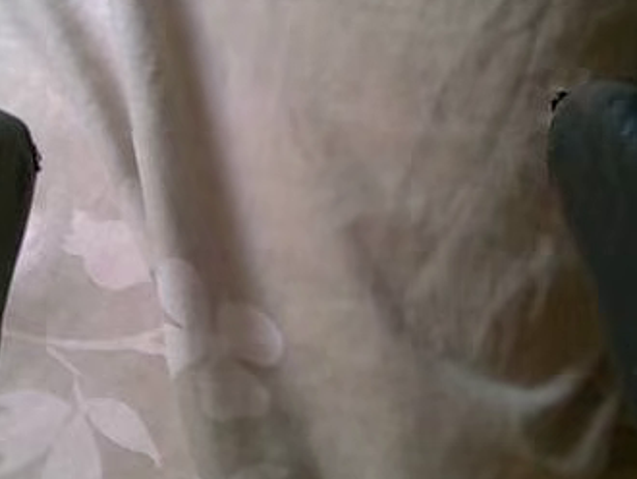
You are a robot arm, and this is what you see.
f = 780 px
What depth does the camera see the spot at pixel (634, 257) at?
Around 8.2 cm
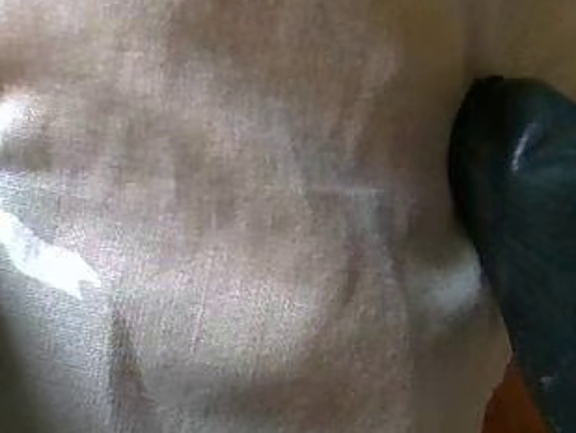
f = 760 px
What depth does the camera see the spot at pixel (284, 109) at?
Around 7.8 cm
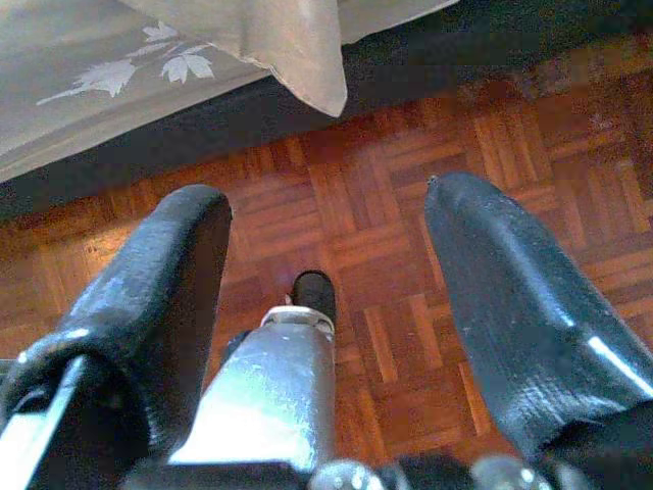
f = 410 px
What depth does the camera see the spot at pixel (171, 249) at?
Around 6.5 cm
